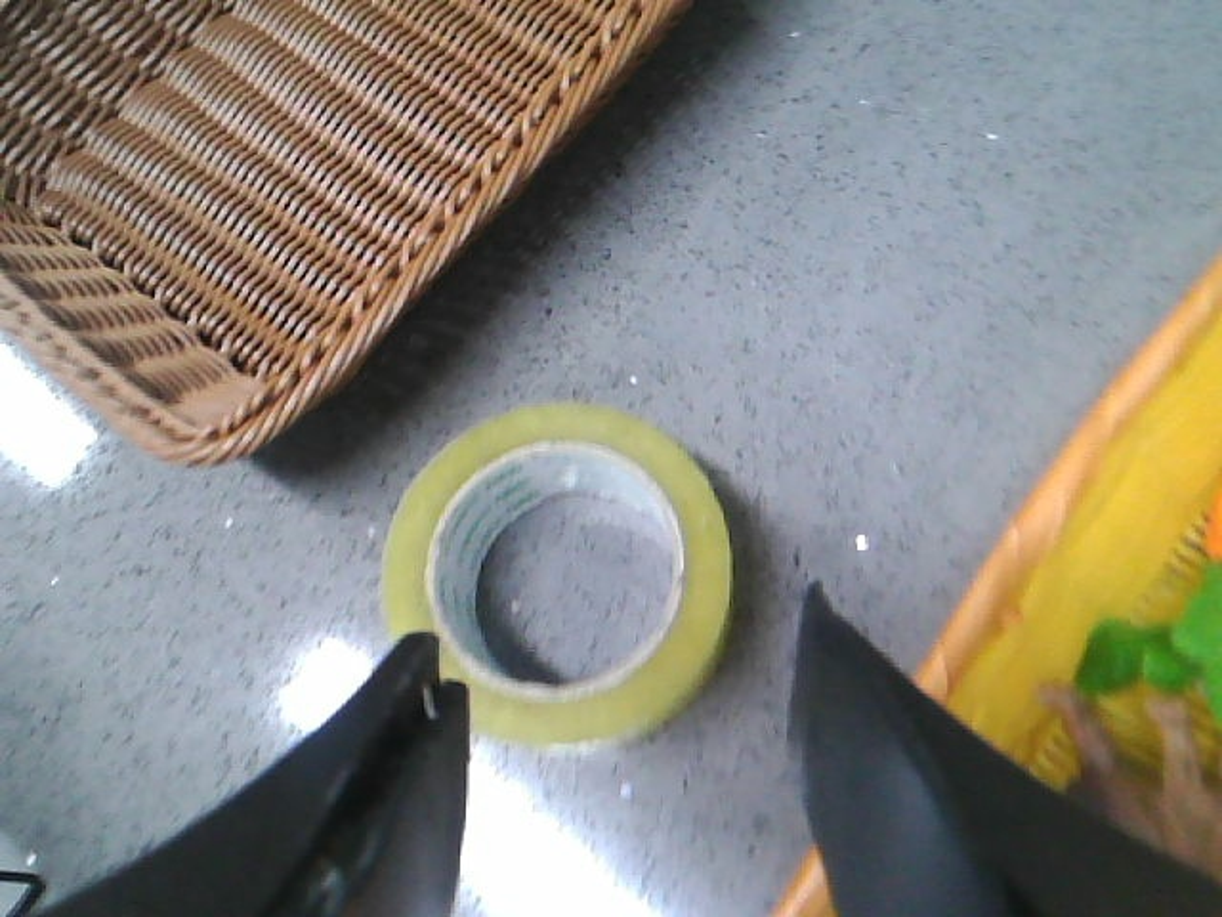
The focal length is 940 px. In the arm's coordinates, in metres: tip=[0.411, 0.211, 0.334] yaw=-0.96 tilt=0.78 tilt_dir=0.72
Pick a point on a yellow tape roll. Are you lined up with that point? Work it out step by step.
Yellow tape roll: at (527, 457)
Going straight down, the gripper lands at: (699, 795)
Offset right in the image ≈ -0.048 m
Offset up in the image ≈ 0.101 m
Image right, in the arm's axes = (cos(yaw), sin(yaw)) = (cos(-0.96), sin(-0.96)) = (0.574, -0.819)
Image up, in the arm's axes = (-sin(yaw), cos(yaw)) = (0.819, 0.574)
Move = offset right × image right + offset up × image up = -0.048 × (0.574, -0.819) + 0.101 × (0.819, 0.574) = (0.055, 0.097) m
Target = tip + move = (0.411, 0.211) + (0.055, 0.097) = (0.466, 0.308) m
Distance to move = √(0.055² + 0.097²) = 0.112 m
Lined up (within 0.02 m)? 0.112 ≥ 0.02, so no
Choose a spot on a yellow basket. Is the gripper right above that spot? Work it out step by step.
Yellow basket: at (1104, 539)
Going straight down, the gripper lands at: (699, 795)
Offset right in the image ≈ 0.123 m
Offset up in the image ≈ 0.065 m
Image right, in the arm's axes = (cos(yaw), sin(yaw)) = (cos(-0.96), sin(-0.96)) = (0.574, -0.819)
Image up, in the arm's axes = (-sin(yaw), cos(yaw)) = (0.819, 0.574)
Move = offset right × image right + offset up × image up = 0.123 × (0.574, -0.819) + 0.065 × (0.819, 0.574) = (0.124, -0.063) m
Target = tip + move = (0.411, 0.211) + (0.124, -0.063) = (0.535, 0.148) m
Distance to move = √(0.124² + (-0.063)²) = 0.139 m
Lined up (within 0.02 m)? 0.139 ≥ 0.02, so no
